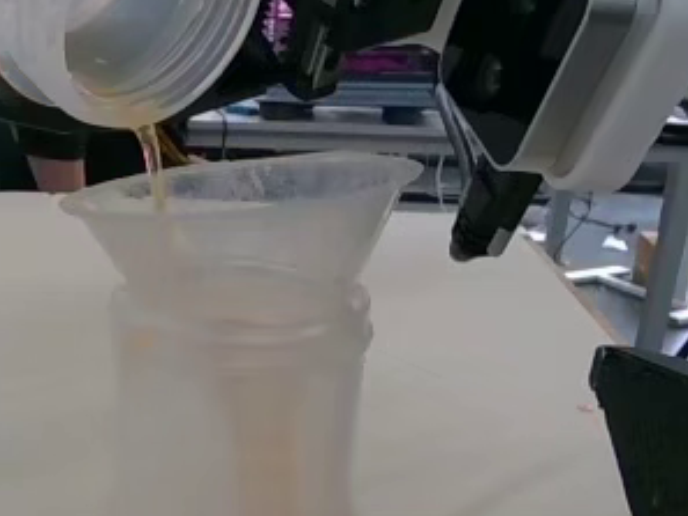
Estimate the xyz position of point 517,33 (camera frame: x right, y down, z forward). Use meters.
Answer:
(0.031, -0.041, 0.176)

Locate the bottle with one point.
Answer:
(237, 447)

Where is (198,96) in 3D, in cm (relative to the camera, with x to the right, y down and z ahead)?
(-2.8, -3.0, 17.2)

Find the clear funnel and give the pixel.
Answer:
(237, 204)

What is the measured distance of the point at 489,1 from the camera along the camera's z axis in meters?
0.181

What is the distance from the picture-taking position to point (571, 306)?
58.3cm

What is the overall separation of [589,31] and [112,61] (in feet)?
0.269

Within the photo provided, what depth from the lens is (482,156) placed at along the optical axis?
194 millimetres

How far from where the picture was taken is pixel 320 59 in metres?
0.190

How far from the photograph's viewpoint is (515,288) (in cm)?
61.4

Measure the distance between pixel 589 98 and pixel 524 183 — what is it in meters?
0.028

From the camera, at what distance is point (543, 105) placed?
17.1 centimetres

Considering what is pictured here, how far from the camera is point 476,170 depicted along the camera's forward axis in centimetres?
20.2

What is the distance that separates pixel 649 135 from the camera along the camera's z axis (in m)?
0.176
